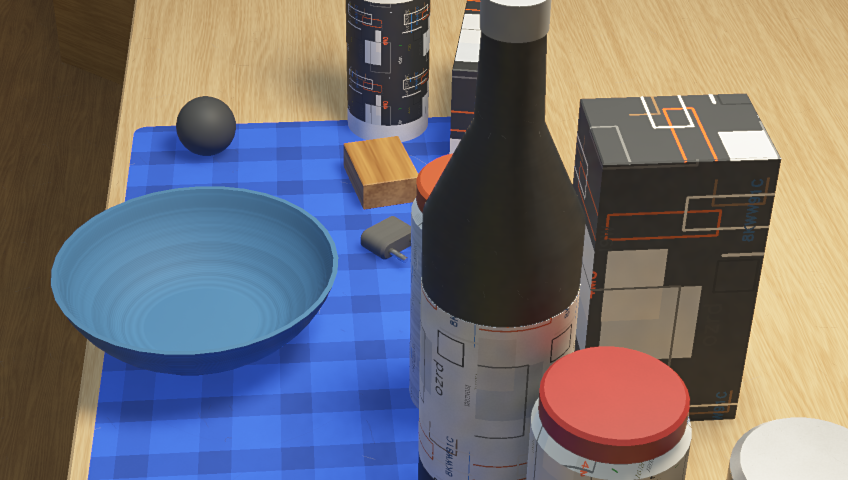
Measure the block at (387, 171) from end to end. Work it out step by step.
Physical span ≈ 4.5 cm
Endpoints: (349, 177), (414, 167)
Span in the image = sqrt((414 - 349)^2 + (177 - 167)^2) = 66 px
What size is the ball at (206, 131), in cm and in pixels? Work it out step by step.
Physical span ≈ 4.2 cm
Endpoints: (206, 96), (206, 155)
Span in the image = 155 - 96 = 59 px
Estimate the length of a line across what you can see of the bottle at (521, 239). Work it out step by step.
Physical span ≈ 7.4 cm
Endpoints: (422, 238), (583, 241)
Span in the image = sqrt((583 - 422)^2 + (241 - 238)^2) = 161 px
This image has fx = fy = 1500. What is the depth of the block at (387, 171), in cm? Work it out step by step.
Depth = focal length * physical span / span in the image = 1500 * 4.5 / 66 = 102.3 cm
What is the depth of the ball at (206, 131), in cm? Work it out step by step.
Depth = focal length * physical span / span in the image = 1500 * 4.2 / 59 = 106.8 cm
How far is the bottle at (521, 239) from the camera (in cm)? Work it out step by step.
Depth = focal length * physical span / span in the image = 1500 * 7.4 / 161 = 68.9 cm
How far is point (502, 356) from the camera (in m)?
0.699
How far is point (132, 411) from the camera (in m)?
0.862
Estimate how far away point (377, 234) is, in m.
0.985
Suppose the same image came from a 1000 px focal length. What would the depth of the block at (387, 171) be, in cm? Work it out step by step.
Depth = focal length * physical span / span in the image = 1000 * 4.5 / 66 = 68.2 cm
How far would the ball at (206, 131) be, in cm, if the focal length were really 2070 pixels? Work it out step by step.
Depth = focal length * physical span / span in the image = 2070 * 4.2 / 59 = 147.4 cm
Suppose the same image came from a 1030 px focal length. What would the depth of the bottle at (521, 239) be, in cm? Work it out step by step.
Depth = focal length * physical span / span in the image = 1030 * 7.4 / 161 = 47.3 cm
